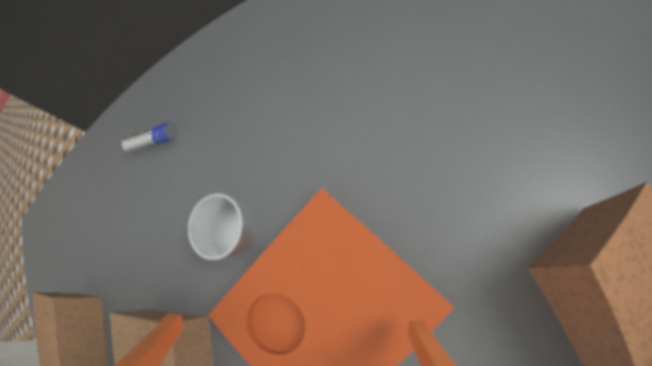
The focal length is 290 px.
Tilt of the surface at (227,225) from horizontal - 0°
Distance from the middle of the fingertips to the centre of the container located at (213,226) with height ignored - 0.065 metres
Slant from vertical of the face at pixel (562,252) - 0°
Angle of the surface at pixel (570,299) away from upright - 0°
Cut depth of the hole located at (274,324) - 0.006 metres
